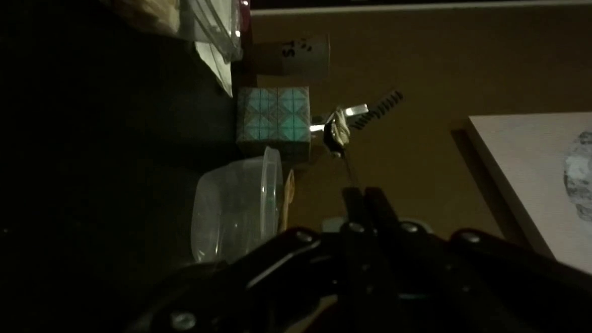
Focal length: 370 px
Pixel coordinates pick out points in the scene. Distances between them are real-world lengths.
Give me the direct distance from pixel 551,212 to pixel 546,104.
Approximately 44.2 centimetres

camera distance: pixel 546,104 less than pixel 551,212? Return a boolean.
False

Please report the distance between the lens and pixel 274,146.
Approximately 66.0 centimetres

